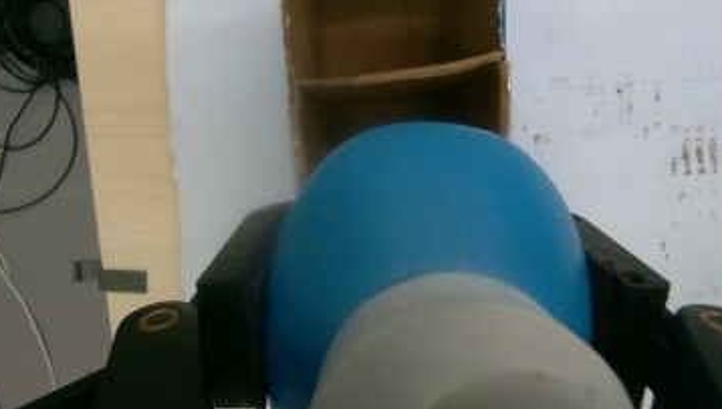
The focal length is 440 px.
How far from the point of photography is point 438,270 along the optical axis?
67 millimetres

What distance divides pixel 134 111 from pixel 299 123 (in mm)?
250

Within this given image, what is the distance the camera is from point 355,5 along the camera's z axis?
34.4 cm

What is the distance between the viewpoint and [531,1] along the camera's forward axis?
34.6cm

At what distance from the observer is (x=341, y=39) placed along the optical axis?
347 mm

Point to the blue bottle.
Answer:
(424, 236)

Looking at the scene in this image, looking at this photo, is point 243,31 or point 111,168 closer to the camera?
point 243,31

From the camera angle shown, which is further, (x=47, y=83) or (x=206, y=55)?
(x=47, y=83)

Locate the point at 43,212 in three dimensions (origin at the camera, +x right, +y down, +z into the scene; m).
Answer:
(-0.766, 0.020, 1.061)

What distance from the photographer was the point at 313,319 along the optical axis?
71mm

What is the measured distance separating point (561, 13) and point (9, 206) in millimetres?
1246

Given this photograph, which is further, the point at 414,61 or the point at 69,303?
the point at 69,303

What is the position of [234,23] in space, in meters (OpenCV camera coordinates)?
(-0.102, -0.148, 0.358)

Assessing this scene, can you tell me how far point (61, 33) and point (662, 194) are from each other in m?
1.158

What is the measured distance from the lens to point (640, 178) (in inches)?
14.11

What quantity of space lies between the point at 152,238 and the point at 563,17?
396mm

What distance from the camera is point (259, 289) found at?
78 millimetres

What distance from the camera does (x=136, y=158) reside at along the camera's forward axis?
38.6 centimetres
